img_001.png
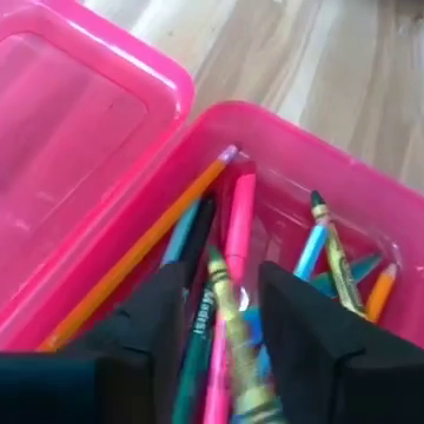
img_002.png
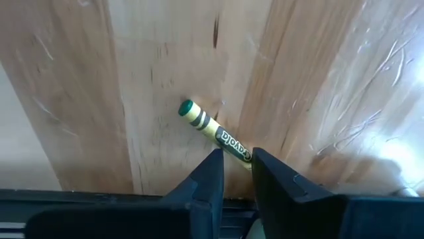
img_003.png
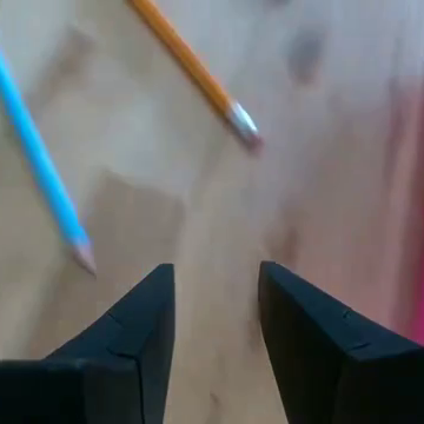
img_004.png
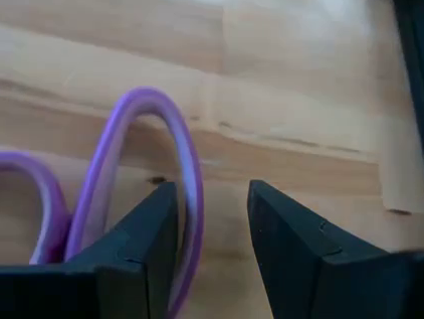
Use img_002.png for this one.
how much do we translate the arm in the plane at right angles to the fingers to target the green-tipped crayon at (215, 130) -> 1.1 centimeters to the left, 1.6 centimeters up
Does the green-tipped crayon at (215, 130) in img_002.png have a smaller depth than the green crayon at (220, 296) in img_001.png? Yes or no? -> yes
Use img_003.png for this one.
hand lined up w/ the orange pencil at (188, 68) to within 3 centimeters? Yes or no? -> no
